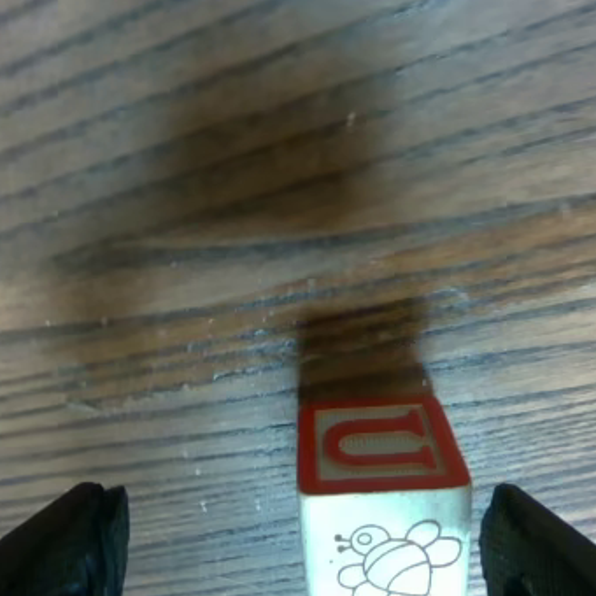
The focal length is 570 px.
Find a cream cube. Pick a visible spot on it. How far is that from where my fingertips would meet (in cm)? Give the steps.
Where the fingertips would meet: at (279, 516), depth ≈ 9.5 cm
Cream cube: at (381, 465), depth ≈ 10.2 cm
Ahead = object depth − fingertip depth = 10.2 − 9.5 = 0.7 cm
Right of the fingertips ≈ 1.8 cm
Down from the fingertips ≈ -0.7 cm
Total distance = √(ahead² + right² + down²) = √(0.7² + 1.8² + (-0.7)²) = 2.1 cm
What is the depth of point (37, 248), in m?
0.111
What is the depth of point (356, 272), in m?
0.112
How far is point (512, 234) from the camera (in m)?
0.109
